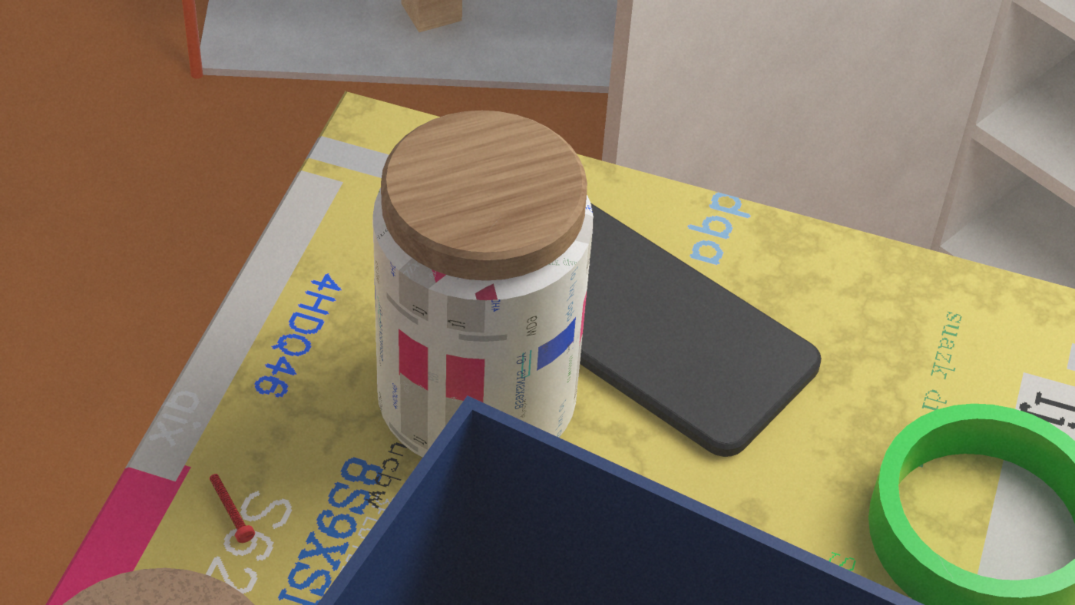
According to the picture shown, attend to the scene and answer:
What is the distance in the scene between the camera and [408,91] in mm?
2233

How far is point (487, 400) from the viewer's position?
2.513 ft

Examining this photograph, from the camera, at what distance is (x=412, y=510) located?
2.172 ft

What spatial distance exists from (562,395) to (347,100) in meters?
0.22

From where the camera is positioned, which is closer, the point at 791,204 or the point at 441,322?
the point at 441,322

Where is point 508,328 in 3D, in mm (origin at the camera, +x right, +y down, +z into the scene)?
(-11, 10, 735)

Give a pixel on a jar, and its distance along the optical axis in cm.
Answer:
(480, 273), 71.5 cm

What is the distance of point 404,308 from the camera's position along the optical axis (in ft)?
2.43

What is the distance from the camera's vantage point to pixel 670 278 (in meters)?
0.87

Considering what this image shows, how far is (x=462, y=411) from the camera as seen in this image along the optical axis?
2.221 feet

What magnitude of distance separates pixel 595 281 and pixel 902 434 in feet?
0.49

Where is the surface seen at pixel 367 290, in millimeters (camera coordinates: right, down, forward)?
(-73, -5, 867)

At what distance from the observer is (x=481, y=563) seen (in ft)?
2.44

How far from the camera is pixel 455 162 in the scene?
73.7cm

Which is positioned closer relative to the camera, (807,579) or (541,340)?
(807,579)

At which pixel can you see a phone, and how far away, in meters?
(686,342), 0.845 meters

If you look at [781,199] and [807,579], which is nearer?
[807,579]

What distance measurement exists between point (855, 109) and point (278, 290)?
83.3cm

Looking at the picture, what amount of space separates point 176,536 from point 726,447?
0.724 ft
